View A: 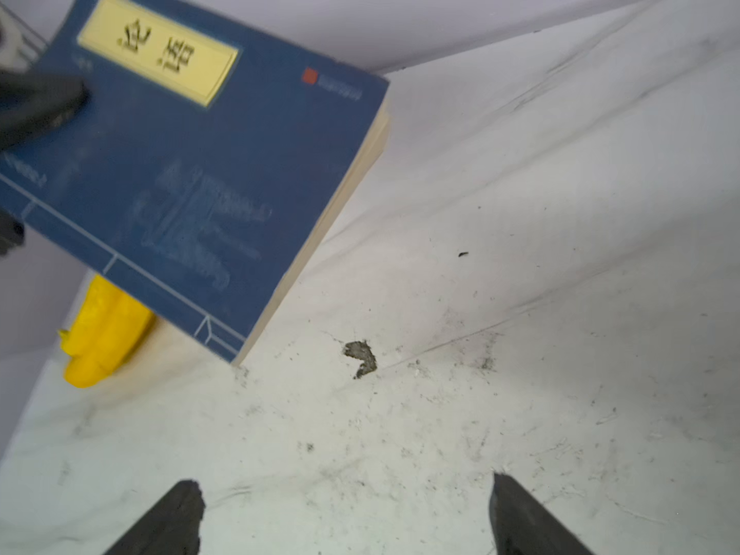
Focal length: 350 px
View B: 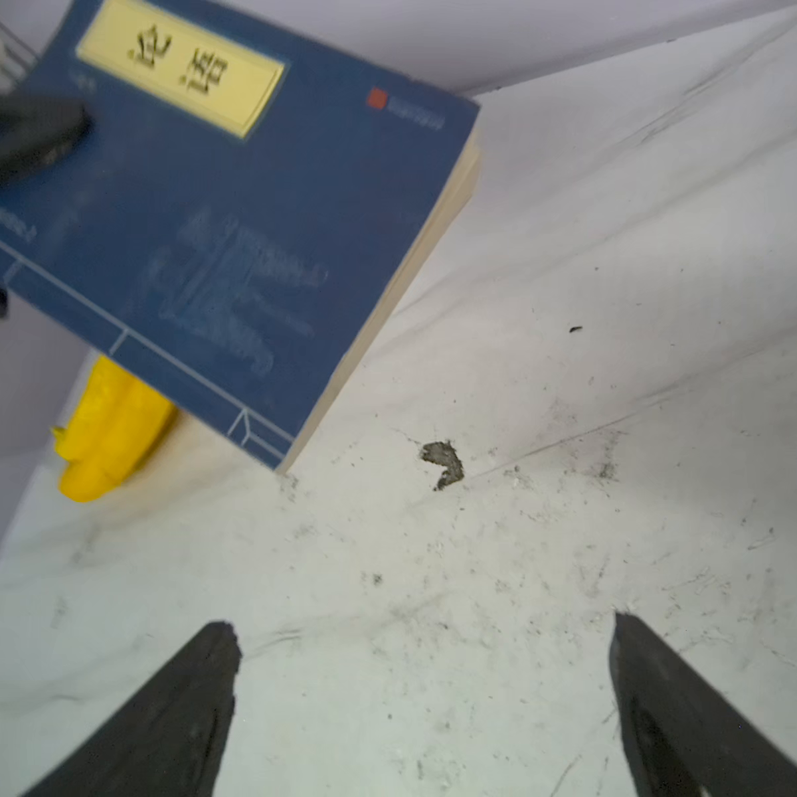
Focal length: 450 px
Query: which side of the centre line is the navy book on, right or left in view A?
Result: left
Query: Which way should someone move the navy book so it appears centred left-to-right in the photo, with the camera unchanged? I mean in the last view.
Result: right
